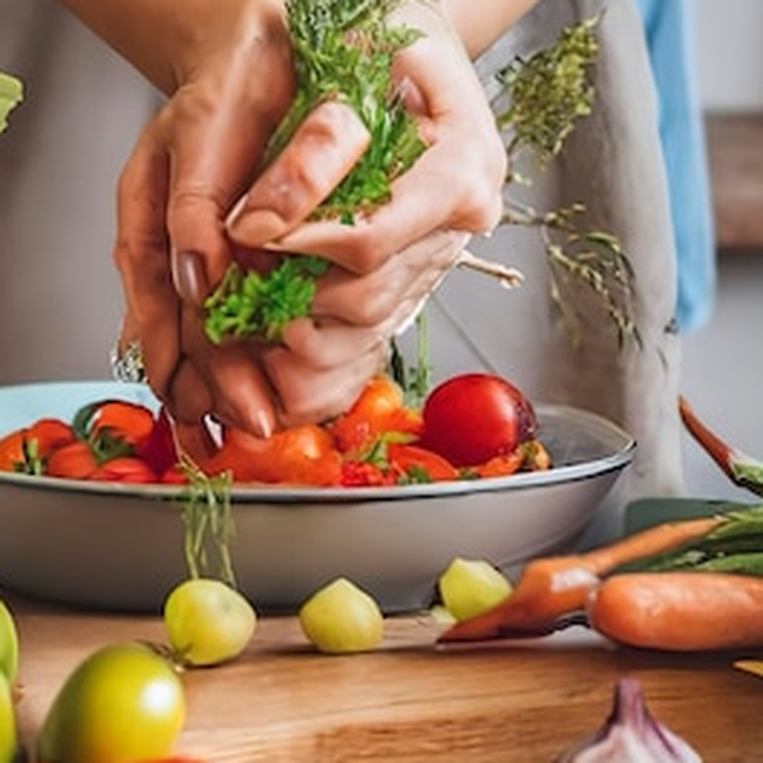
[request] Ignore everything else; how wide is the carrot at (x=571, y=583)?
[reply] 0.02m
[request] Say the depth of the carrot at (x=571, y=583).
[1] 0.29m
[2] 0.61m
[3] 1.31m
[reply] 3
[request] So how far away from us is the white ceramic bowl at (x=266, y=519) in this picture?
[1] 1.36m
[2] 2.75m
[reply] 1
